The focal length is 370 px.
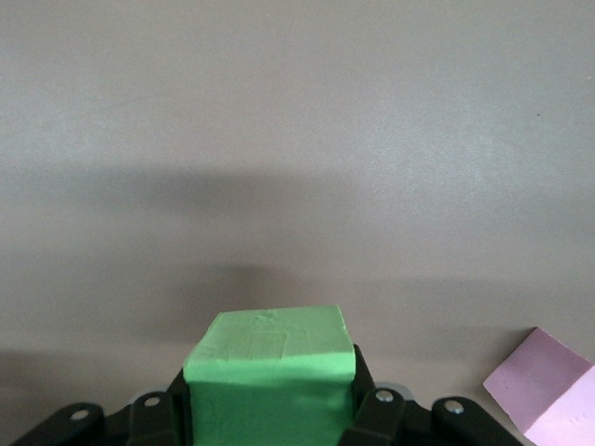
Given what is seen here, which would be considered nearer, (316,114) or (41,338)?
(316,114)

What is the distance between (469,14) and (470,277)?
0.606 feet

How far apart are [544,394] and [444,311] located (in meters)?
0.08

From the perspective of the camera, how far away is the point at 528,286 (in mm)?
272

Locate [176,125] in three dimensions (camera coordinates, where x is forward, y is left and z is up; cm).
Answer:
(27.2, 8.9, 7.2)

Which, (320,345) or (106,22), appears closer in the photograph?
(320,345)

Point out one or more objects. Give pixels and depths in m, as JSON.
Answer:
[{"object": "pale pink block", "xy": [559, 395], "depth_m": 0.226}, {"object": "green block", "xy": [271, 377], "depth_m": 0.117}]

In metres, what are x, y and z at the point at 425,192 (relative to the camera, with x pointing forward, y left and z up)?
(0.268, -0.093, 0.022)

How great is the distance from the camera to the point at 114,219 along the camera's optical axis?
28.5cm

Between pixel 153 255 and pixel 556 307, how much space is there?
0.31 meters

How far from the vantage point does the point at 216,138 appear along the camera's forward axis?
0.892ft

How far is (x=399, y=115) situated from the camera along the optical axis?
26.1cm

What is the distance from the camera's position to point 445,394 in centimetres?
28.9

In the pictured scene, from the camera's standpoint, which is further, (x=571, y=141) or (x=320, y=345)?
(x=571, y=141)

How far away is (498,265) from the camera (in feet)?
0.89

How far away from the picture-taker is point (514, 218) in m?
0.27

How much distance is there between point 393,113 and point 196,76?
0.472 ft

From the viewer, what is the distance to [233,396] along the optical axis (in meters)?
0.12
